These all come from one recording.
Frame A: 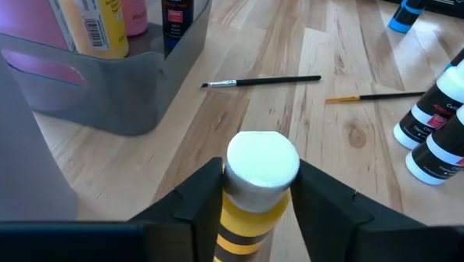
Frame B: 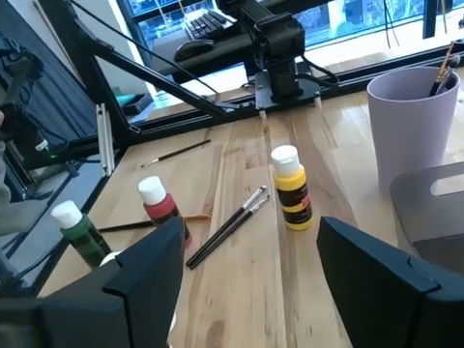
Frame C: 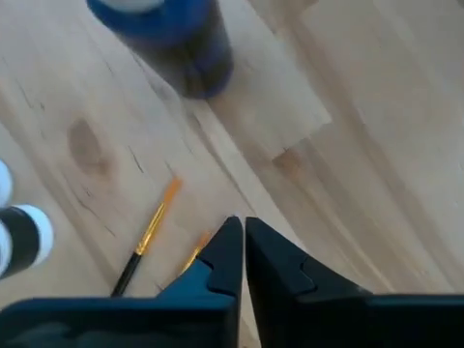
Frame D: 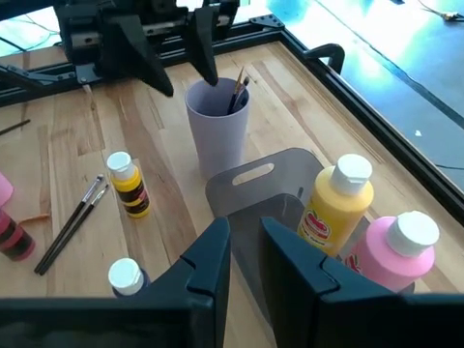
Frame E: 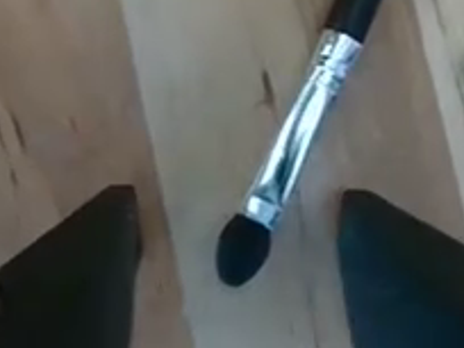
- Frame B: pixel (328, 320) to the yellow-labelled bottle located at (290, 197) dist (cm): 12.0
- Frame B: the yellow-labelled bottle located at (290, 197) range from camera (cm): 33.1
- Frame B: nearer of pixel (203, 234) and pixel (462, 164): pixel (462, 164)
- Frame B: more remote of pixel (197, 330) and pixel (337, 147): pixel (337, 147)
